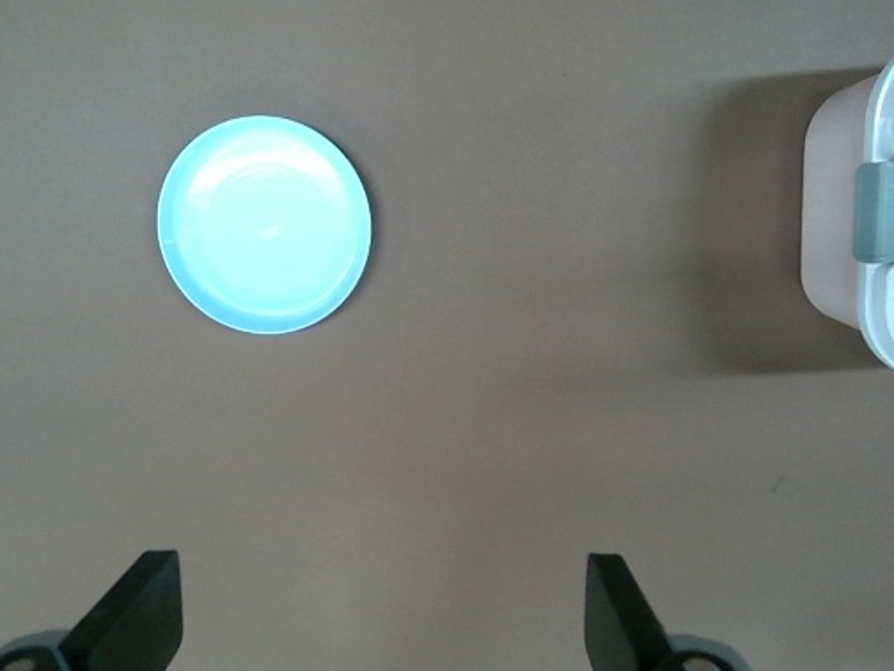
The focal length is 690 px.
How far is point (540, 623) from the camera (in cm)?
67.2
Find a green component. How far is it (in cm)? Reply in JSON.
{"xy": [887, 187], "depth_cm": 43.4}
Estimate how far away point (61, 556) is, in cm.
67.2
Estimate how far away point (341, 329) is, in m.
0.620
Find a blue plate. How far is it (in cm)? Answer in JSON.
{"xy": [265, 222], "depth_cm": 59.5}
